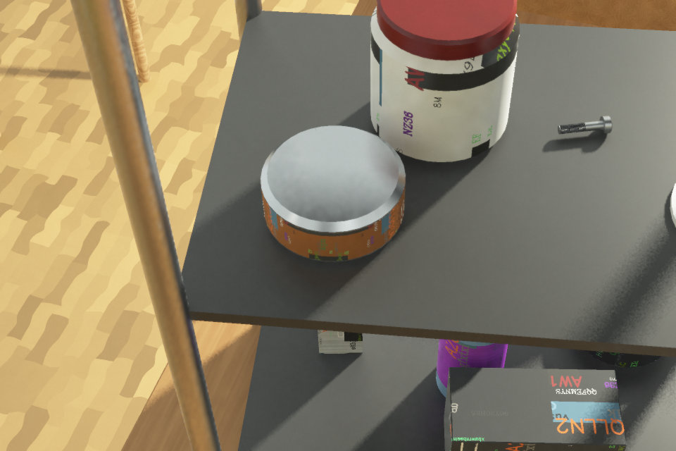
1. which one is more distant the spot at (523,355) or the spot at (537,236)
(A) the spot at (523,355) (B) the spot at (537,236)
A
2. which one is more distant the box at pixel (532,410) or the bolt at pixel (588,126)
(A) the box (B) the bolt
A
3. which one is more distant the spot at (447,399) or the spot at (506,280)
(A) the spot at (447,399) (B) the spot at (506,280)
A
4. which one is more distant the can at pixel (333,193) or the spot at (449,409)
(A) the can at pixel (333,193) (B) the spot at (449,409)
B
5. which one is more distant the spot at (411,78) or the spot at (523,353)
(A) the spot at (411,78) (B) the spot at (523,353)
B
6. Give an estimate of the distance between the box at pixel (532,410) and the bolt at pixel (588,126).
(A) 226 mm (B) 132 mm (C) 77 mm (D) 45 mm
A
7. How far would I have to move to get from the spot at (447,399) to the can at pixel (333,193) in a straight line?
(A) 199 mm (B) 279 mm
B
8. How far is it from the spot at (537,236) over to the spot at (523,353)?
(A) 91 mm (B) 164 mm (C) 298 mm (D) 542 mm
C
